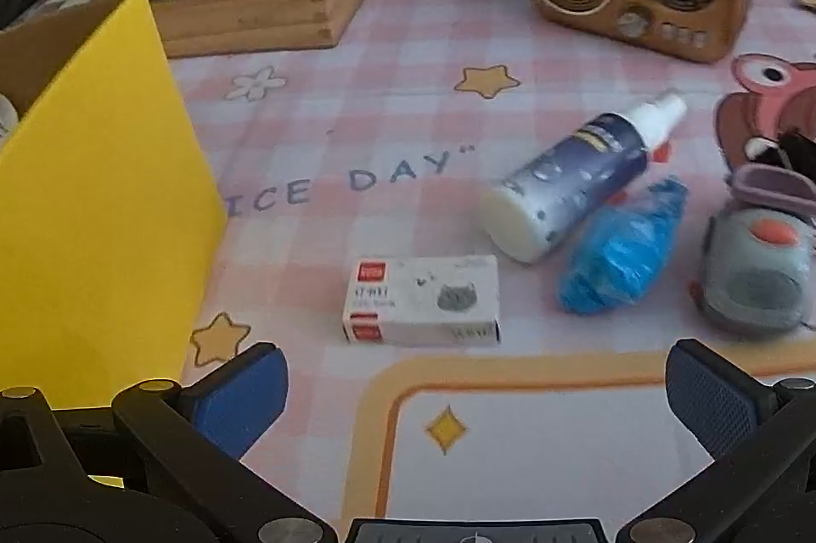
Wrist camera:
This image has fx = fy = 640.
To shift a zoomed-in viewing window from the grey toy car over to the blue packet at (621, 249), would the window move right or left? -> left
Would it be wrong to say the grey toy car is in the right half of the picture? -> no
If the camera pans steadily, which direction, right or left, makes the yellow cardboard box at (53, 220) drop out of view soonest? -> right
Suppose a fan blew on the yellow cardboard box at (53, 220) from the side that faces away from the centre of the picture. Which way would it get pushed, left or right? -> right
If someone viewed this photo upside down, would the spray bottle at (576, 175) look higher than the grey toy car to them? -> no
